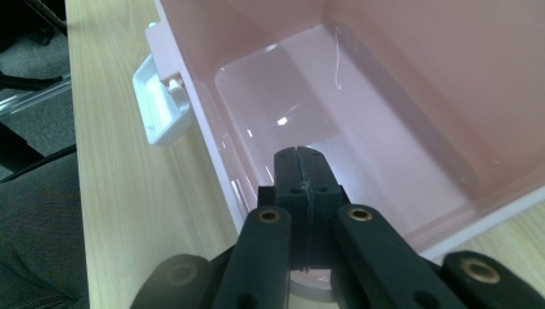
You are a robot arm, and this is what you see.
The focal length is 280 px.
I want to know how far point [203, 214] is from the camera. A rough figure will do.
8 in
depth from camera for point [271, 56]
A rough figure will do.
10 in
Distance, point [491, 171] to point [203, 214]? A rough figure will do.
8 in
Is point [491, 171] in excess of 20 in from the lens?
No
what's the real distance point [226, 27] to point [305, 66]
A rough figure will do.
3 in
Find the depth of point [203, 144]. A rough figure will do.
10 in
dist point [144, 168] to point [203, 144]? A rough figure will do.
2 in
